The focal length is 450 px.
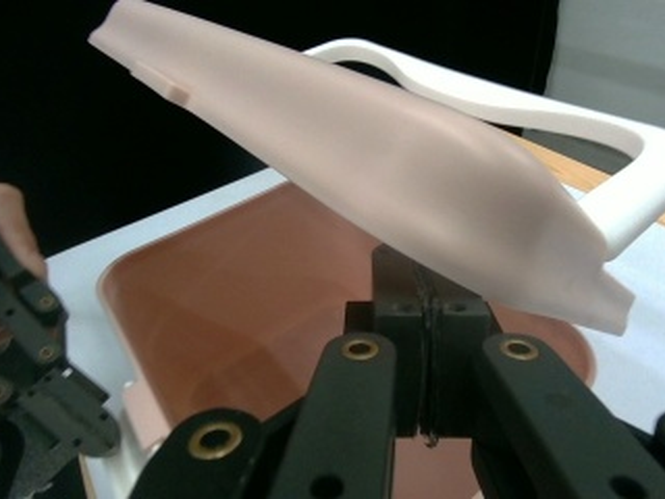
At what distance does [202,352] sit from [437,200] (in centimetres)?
29.2

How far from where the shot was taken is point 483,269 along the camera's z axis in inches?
2.96

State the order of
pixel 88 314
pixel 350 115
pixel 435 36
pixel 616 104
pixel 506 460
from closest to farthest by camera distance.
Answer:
pixel 506 460
pixel 350 115
pixel 88 314
pixel 435 36
pixel 616 104

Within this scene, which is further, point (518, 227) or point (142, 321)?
point (142, 321)

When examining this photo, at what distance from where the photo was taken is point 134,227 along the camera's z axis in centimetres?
51.6

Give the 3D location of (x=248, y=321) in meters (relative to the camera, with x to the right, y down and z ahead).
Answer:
(-0.062, 0.054, 0.346)

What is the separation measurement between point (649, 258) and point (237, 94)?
0.40 meters

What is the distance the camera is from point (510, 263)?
0.07 metres

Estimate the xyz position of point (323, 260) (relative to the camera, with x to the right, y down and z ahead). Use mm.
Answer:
(-6, 9, 356)

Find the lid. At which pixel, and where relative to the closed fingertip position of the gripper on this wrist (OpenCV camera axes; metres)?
[381,169], offset (-0.010, -0.021, -0.031)

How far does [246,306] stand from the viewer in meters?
0.34

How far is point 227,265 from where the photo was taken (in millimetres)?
310

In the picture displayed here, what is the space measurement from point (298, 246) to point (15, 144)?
0.69 m

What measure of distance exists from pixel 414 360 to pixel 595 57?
1.85 meters

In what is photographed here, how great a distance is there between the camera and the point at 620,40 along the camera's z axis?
4.695 ft

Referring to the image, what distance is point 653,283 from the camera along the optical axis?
0.35 m

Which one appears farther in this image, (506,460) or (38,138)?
(38,138)

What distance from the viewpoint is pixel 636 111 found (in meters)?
1.49
